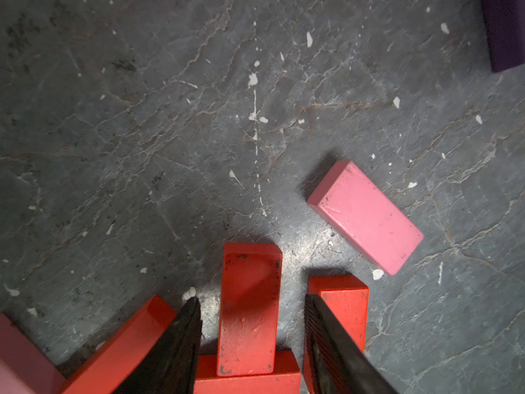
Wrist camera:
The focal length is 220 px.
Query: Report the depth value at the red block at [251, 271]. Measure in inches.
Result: 4.2 inches.
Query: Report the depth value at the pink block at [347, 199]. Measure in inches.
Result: 4.3 inches.
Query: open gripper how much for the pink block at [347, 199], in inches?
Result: 1.1 inches.
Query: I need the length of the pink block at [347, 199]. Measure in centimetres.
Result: 6.0 centimetres.
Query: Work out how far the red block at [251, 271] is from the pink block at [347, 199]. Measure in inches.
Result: 2.3 inches.
